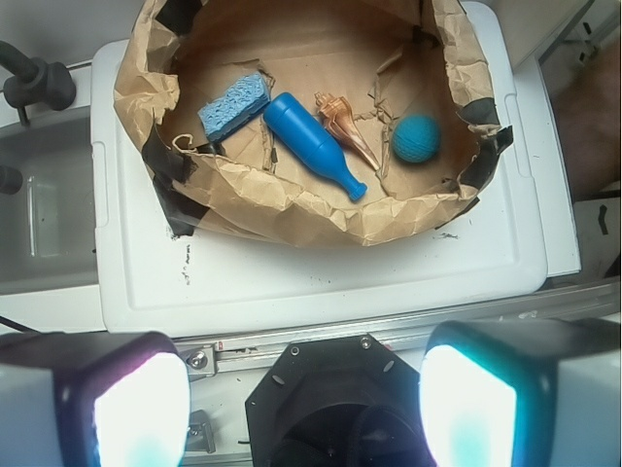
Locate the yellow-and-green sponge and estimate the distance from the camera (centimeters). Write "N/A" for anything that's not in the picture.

N/A

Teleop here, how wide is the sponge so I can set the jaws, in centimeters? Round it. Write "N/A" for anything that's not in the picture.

About 3 centimeters.

